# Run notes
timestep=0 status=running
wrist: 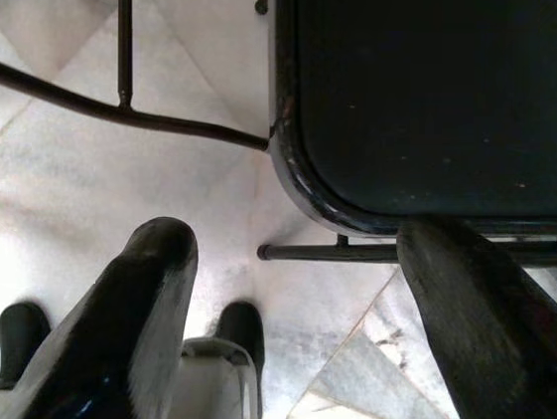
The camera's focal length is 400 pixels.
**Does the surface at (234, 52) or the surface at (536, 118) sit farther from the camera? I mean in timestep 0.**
The surface at (234, 52).

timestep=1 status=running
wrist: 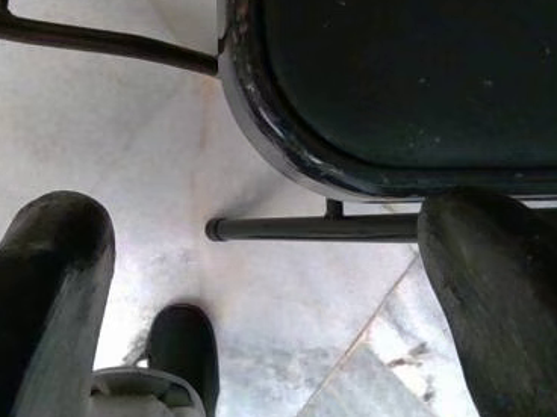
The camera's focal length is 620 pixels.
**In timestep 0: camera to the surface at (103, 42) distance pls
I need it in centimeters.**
66.4 centimeters.

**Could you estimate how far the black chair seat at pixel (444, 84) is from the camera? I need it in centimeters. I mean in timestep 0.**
25.1 centimeters.

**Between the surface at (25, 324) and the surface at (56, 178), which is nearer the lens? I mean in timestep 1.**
The surface at (25, 324).

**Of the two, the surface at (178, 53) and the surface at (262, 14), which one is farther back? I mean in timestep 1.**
The surface at (178, 53).

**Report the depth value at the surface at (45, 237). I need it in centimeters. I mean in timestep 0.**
64.3 centimeters.

